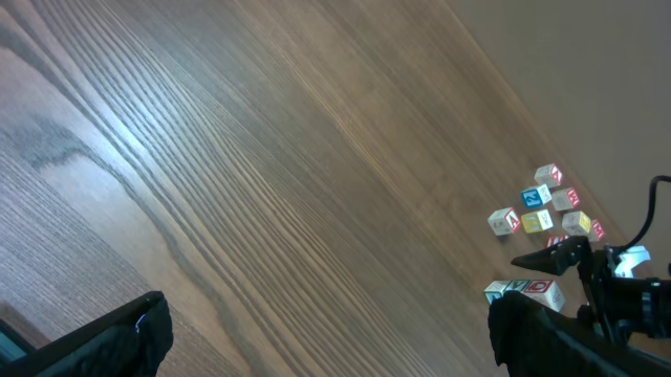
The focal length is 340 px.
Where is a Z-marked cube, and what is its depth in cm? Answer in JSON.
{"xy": [504, 219], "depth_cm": 50.1}
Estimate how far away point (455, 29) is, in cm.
60.9
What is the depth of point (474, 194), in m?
0.523
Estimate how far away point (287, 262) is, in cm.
36.2
